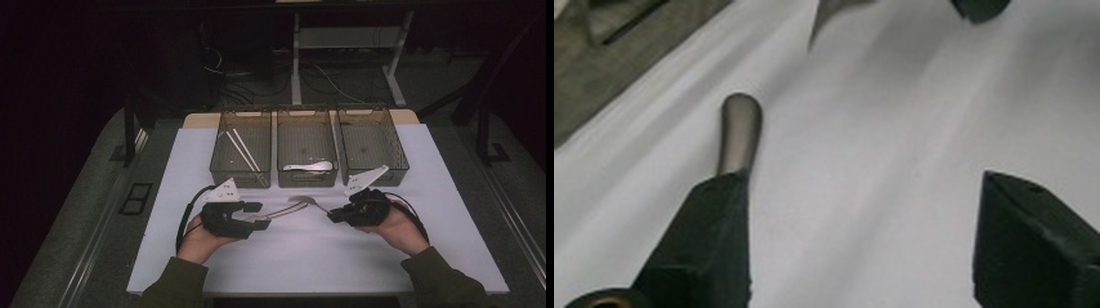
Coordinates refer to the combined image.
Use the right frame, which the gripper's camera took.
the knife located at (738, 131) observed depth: 0.233 m
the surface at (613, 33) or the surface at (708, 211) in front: the surface at (708, 211)
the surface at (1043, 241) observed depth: 0.077 m
